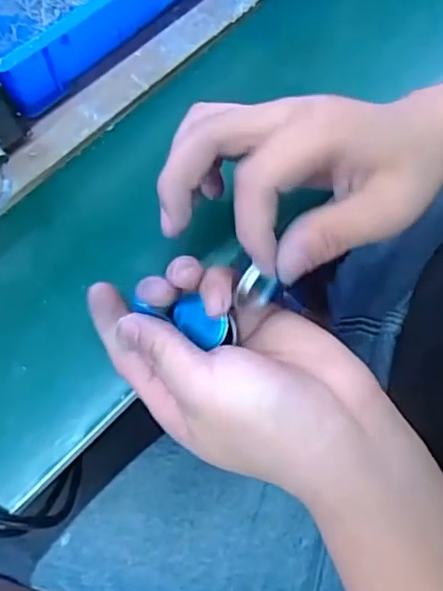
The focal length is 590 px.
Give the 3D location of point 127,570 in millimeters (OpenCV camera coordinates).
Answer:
(-66, 190, 469)

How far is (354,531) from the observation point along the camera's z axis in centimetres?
28.3

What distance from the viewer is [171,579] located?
465 millimetres

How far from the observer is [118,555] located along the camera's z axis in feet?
1.531

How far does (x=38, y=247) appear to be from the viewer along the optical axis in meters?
0.380

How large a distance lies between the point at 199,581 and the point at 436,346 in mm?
239

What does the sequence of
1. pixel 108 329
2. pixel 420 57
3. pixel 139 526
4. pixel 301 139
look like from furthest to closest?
pixel 420 57 > pixel 139 526 > pixel 108 329 > pixel 301 139

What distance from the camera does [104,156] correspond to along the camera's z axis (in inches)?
15.27

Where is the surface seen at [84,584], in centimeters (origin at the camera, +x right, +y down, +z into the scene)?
(-9.9, 20.4, 48.0)

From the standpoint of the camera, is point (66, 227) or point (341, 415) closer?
point (341, 415)

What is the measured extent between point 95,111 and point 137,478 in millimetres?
268

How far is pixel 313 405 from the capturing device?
0.278 m

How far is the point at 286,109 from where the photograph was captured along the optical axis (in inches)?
10.75

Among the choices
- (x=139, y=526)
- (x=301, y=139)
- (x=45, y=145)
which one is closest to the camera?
(x=301, y=139)

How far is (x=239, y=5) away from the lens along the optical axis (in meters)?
0.397

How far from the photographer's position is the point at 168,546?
1.515 feet

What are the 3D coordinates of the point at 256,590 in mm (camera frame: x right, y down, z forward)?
(26, 203, 464)

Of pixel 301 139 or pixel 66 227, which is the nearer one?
pixel 301 139

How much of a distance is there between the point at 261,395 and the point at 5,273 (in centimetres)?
19.0

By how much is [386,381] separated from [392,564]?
200 millimetres

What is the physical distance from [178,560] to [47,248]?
242mm

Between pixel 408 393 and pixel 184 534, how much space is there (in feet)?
0.623

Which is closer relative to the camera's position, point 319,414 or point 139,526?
point 319,414
